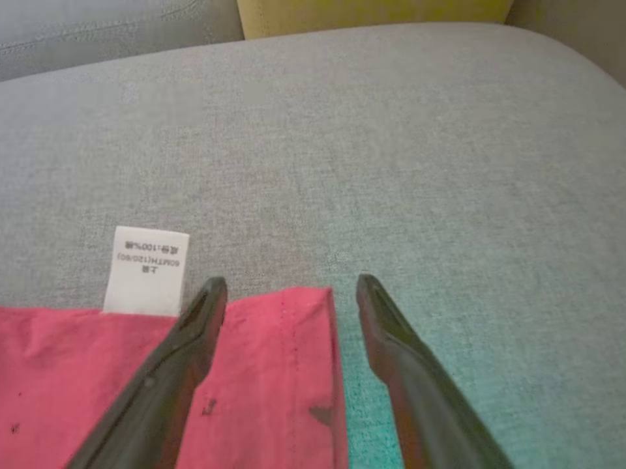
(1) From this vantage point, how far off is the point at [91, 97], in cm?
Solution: 20.9 centimetres.
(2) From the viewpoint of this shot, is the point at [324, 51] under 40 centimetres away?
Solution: Yes.
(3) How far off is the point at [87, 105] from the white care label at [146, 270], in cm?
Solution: 16.1 centimetres.
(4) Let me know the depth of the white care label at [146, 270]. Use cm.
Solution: 11.2 centimetres.
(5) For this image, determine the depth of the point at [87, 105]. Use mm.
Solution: 204 millimetres.
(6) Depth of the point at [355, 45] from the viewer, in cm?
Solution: 24.9 centimetres.
